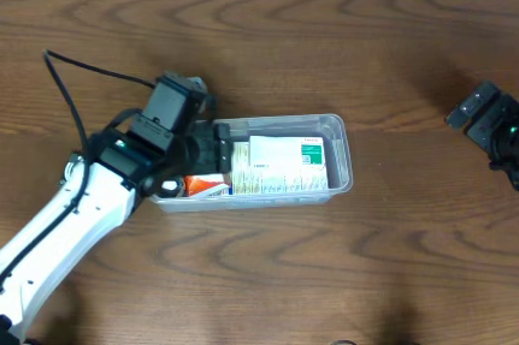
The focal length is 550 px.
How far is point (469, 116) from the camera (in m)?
0.673
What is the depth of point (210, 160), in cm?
70.4
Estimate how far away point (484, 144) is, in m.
0.658
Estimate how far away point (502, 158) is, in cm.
63.3
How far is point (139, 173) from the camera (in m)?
0.540
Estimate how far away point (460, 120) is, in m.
0.682
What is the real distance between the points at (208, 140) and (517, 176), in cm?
37.4
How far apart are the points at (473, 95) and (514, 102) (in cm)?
4.4
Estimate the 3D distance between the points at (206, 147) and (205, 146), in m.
0.002
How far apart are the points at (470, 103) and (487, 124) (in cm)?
3.3
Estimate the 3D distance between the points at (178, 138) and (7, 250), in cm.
26.9
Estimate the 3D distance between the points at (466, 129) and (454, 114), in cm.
3.0
